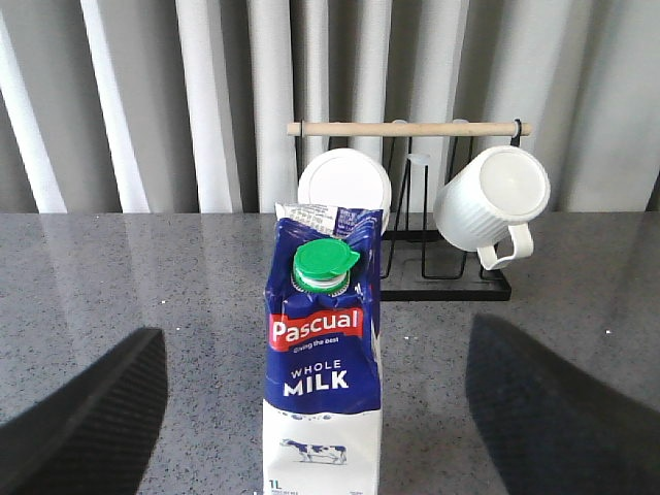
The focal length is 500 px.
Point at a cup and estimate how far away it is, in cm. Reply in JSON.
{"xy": [500, 191], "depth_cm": 45.4}
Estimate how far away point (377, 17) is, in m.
0.559
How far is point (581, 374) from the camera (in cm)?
8.3
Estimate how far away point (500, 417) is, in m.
0.094
